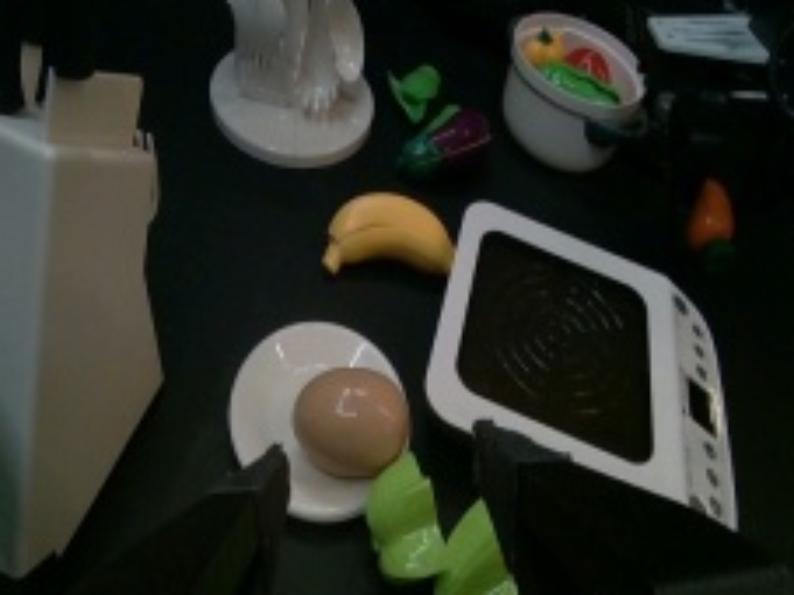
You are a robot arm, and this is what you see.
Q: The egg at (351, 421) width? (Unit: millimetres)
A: 52
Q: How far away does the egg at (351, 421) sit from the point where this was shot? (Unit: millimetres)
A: 249
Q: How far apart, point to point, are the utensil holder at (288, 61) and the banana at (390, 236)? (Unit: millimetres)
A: 129
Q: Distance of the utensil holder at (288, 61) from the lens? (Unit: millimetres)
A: 375
